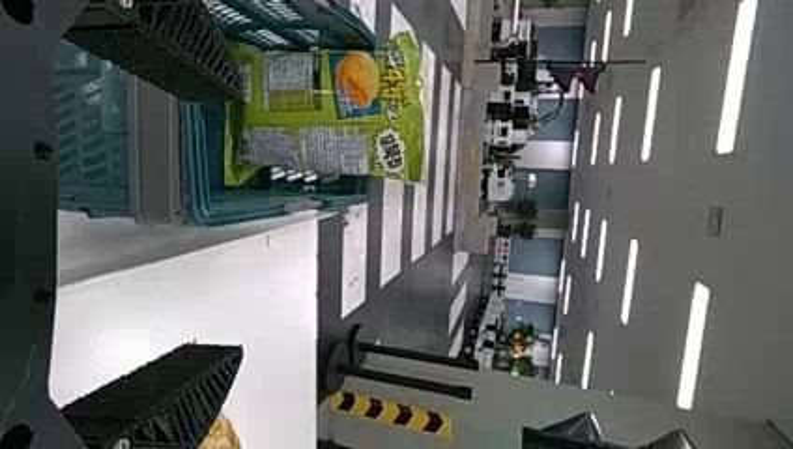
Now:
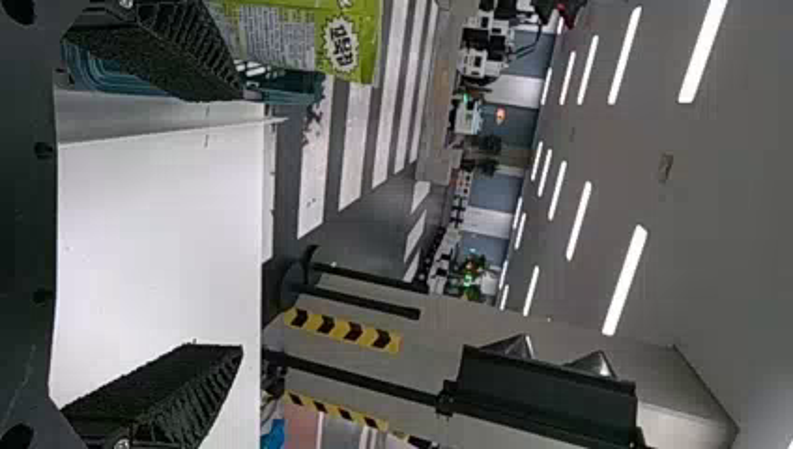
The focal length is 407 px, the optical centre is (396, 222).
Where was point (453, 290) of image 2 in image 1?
[502, 364]
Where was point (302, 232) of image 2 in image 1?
[345, 312]
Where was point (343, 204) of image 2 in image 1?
[384, 281]
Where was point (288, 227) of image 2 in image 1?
[332, 307]
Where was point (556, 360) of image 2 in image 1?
[630, 442]
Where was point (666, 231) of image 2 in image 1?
[730, 286]
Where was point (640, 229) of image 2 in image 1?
[701, 286]
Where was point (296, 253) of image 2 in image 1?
[340, 334]
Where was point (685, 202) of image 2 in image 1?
[746, 255]
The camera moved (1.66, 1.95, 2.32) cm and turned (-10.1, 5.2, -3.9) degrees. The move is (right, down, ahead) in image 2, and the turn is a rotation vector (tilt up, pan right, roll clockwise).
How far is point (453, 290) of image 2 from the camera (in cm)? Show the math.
In image 1: (502, 364)
Lens distortion: small
With the camera's turn undone = (502, 364) rotated by (10.1, -5.2, 3.9) degrees = (453, 291)
Parallax in y = 291 - 290 = 1 px, too small to triangulate
Estimated depth ≈ 1085.8 cm
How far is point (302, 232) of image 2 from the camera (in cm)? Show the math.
In image 1: (345, 312)
Lens distortion: small
With the camera's turn undone = (345, 312) rotated by (10.1, -5.2, 3.9) degrees = (305, 235)
Parallax in x = 305 - 302 = 3 px, too small to triangulate
Estimated depth ≈ 275.7 cm
